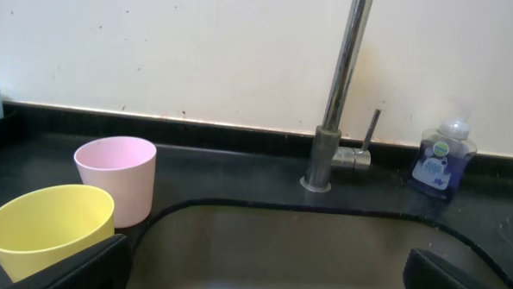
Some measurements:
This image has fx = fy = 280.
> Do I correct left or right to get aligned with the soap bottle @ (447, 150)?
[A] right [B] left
[A]
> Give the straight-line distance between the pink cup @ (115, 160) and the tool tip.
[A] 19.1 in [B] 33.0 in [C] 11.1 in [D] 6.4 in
[C]
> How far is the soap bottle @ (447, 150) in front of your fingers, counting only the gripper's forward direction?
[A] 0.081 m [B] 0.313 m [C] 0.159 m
[B]
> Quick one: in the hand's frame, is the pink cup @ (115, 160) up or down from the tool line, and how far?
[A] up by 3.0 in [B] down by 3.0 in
[B]
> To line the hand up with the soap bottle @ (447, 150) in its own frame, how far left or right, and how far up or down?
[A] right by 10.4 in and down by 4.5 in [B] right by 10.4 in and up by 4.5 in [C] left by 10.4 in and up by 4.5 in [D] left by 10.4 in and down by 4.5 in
[A]
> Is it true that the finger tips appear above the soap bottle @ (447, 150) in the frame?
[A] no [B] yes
[A]
